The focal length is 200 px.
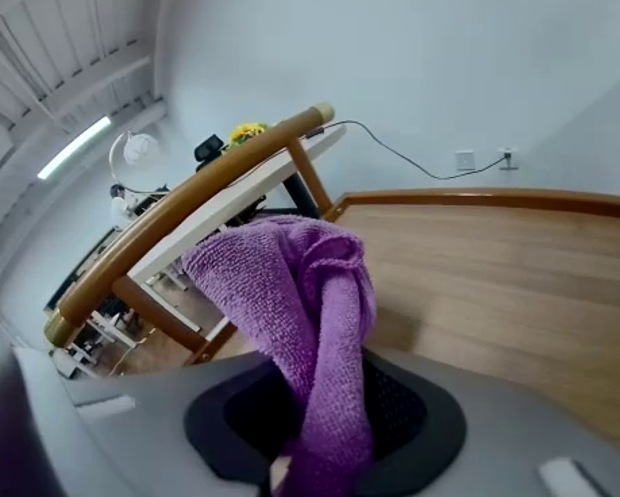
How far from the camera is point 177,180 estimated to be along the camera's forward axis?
3.53 m

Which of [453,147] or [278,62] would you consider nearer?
[453,147]

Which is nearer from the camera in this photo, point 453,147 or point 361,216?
point 361,216

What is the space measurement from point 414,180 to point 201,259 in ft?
3.73

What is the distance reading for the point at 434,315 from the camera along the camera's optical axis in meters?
0.11

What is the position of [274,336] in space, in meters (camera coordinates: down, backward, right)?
(0.038, -0.084, -0.016)

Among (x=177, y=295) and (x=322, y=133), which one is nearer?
(x=322, y=133)

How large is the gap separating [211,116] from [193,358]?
2.75 m

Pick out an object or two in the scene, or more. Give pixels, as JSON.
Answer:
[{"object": "purple cloth", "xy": [296, 299]}]

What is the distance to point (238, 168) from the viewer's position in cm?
19.2

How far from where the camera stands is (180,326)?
0.585ft

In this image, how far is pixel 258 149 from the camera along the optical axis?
0.20 m

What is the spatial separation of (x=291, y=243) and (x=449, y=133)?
0.97 m

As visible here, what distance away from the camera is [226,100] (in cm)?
163.4

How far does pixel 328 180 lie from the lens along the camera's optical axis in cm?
145.6

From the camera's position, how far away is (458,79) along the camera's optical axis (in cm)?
50.6

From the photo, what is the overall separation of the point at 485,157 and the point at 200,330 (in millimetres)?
2110

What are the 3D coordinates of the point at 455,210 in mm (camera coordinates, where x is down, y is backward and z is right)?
(-36, -158, 134)
